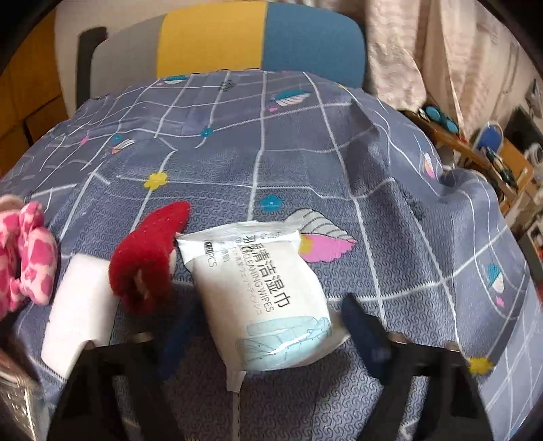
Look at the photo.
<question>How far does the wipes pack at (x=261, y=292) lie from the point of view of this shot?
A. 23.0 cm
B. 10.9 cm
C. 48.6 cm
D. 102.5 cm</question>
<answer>B. 10.9 cm</answer>
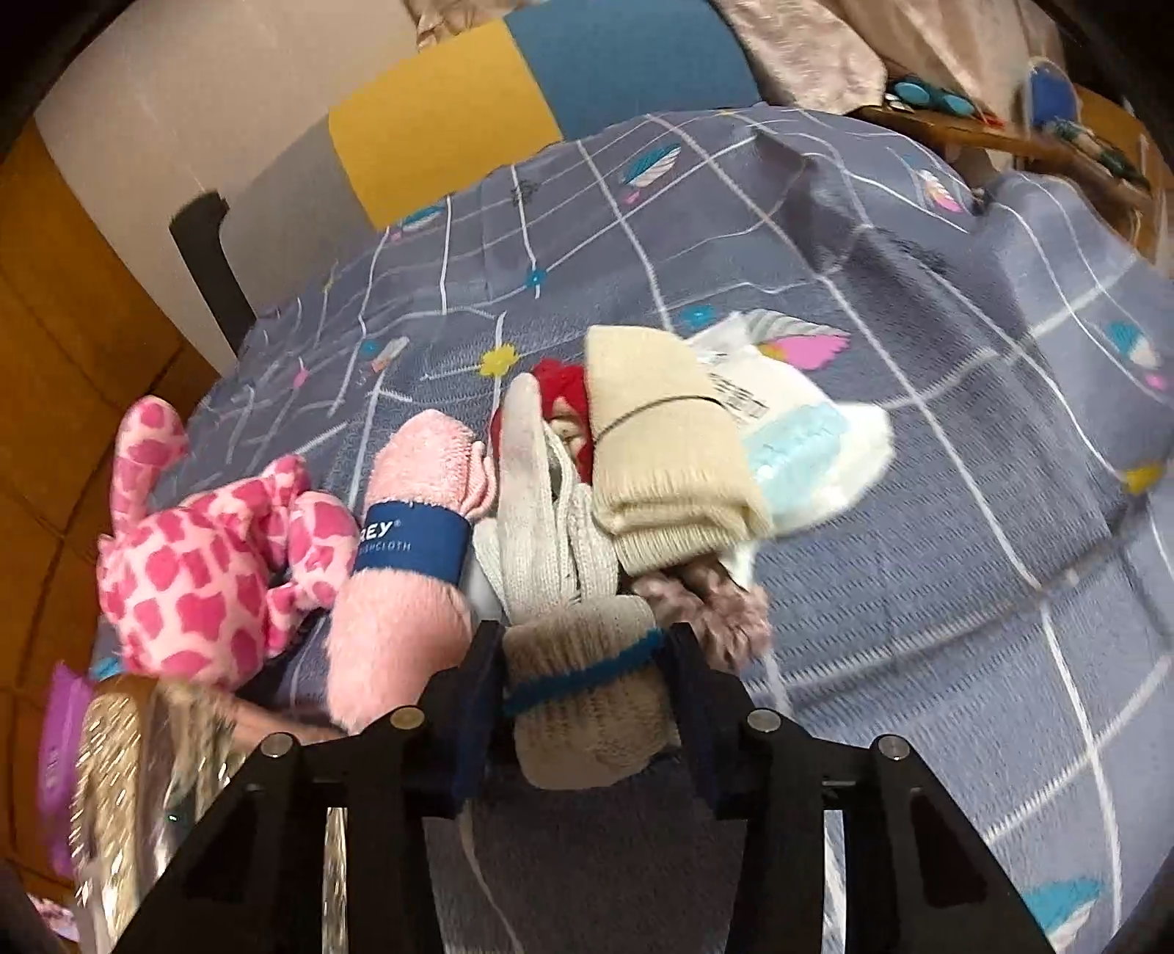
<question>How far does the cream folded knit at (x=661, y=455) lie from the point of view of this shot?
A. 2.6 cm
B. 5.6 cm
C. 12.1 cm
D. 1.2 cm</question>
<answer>C. 12.1 cm</answer>
